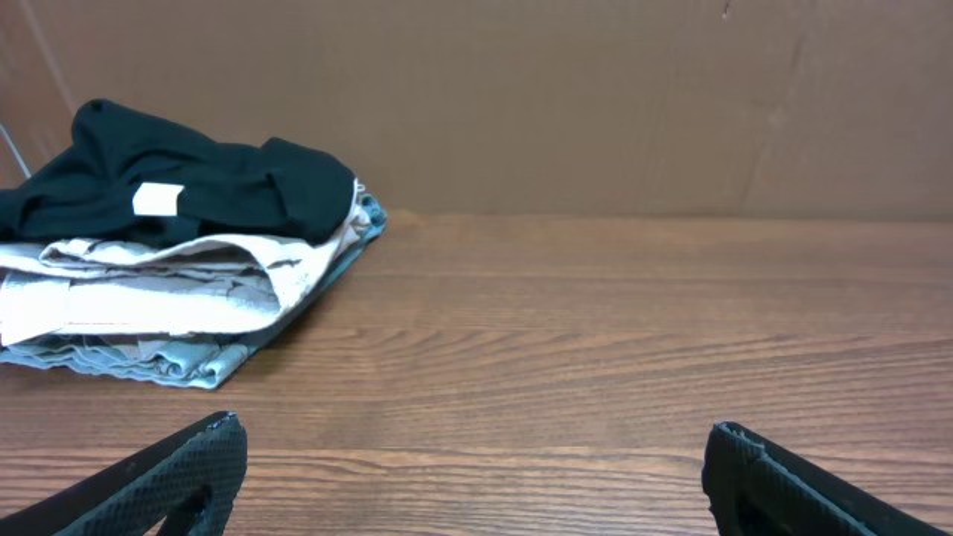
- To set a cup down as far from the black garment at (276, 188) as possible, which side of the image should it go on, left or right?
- right
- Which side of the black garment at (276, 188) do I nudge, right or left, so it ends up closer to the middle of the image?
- left
